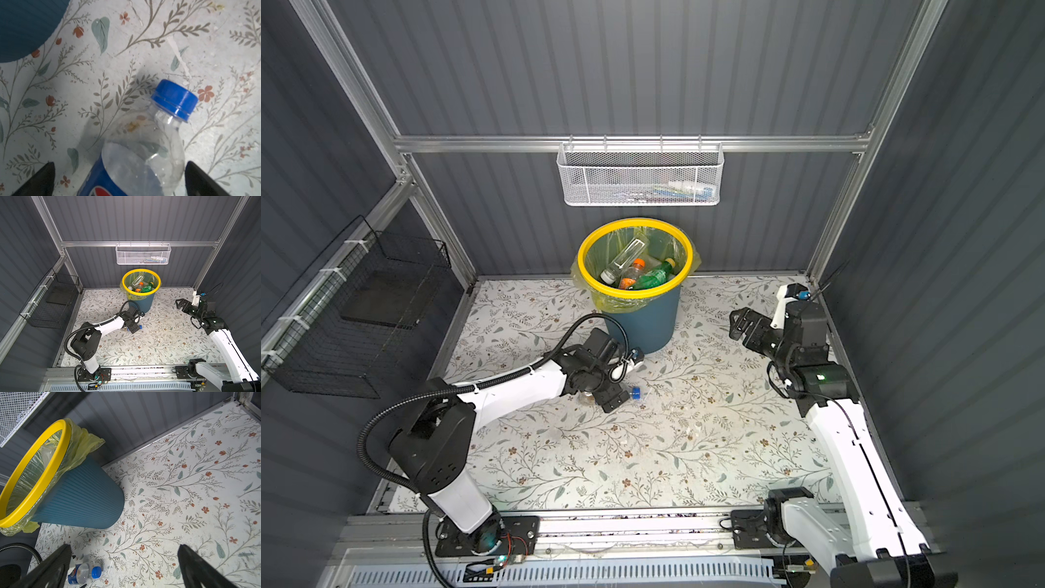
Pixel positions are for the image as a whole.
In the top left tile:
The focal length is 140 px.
Prompt: For alignment with the blue cap located at (174, 98), what lateral step should the arm take?
(a) left by 3.9 centimeters (b) right by 3.9 centimeters
Response: b

Prompt: Give the along-axis distance from the fingertip plane to the blue cap located at (174, 98).
Response: 2.0 centimeters

Prompt: Figure out if the end effector must move up or down in its own image frame to point at the blue cap located at (174, 98).
(a) up (b) down
Response: a

